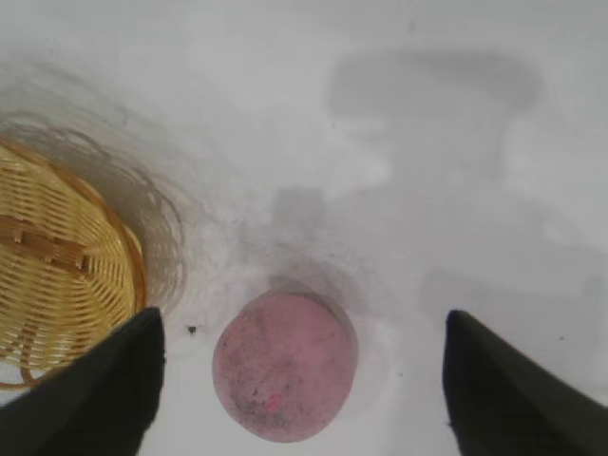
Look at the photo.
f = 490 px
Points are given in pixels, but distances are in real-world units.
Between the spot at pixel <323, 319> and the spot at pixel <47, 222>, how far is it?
14.5 cm
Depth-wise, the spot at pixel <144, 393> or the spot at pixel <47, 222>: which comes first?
the spot at pixel <144, 393>
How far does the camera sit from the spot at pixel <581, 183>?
19.3 cm
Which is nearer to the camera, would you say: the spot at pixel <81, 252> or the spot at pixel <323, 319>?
the spot at pixel <323, 319>
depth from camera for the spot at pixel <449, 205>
20.6 cm
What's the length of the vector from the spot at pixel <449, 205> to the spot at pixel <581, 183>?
5.0 cm
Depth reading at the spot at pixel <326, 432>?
23.9 cm
